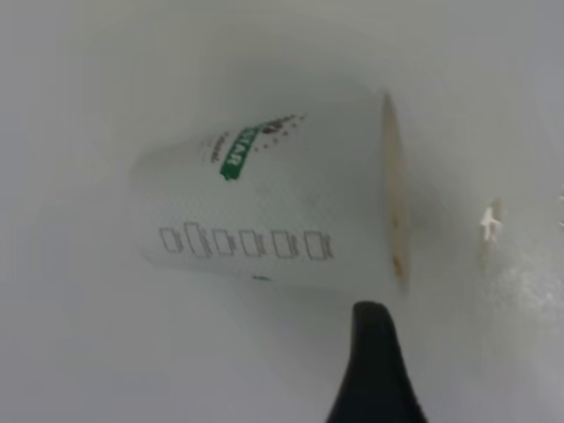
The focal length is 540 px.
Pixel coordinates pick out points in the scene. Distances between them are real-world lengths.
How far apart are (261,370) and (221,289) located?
5.2 centimetres

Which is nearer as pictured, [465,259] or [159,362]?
[465,259]

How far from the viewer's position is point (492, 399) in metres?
0.293

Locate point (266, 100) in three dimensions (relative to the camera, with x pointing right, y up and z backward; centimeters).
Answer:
(-1.2, 6.7, -31.0)

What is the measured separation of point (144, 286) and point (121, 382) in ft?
0.200

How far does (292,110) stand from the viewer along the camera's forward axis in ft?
1.008

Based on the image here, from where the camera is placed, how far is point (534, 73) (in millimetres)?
286

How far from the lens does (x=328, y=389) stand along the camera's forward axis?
309mm

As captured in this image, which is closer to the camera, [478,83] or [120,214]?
[478,83]

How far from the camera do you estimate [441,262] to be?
0.296 meters

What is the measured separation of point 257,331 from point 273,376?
27 mm

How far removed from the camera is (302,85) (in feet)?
1.004

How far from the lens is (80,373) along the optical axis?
13.19 inches

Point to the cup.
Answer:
(274, 203)

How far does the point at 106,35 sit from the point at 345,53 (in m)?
0.143

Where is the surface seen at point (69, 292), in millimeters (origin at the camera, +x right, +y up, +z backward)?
(-134, -46, -334)

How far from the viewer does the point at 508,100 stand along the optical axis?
289mm
